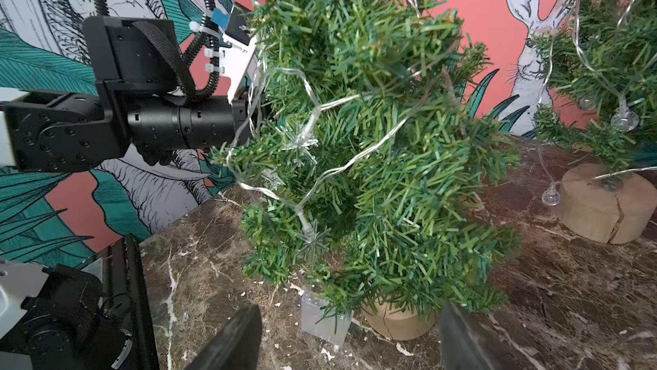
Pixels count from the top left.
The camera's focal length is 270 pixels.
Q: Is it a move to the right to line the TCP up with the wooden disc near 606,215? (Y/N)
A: Y
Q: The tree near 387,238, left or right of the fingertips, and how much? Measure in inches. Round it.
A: right: 1 in
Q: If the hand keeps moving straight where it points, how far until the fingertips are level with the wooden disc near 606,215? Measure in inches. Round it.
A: 8 in
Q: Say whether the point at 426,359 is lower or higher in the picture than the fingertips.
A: lower
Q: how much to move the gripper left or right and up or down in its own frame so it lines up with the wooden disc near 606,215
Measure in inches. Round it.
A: right: 13 in; down: 4 in
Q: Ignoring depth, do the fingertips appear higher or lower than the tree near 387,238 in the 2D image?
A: lower
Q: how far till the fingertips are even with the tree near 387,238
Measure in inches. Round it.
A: 3 in
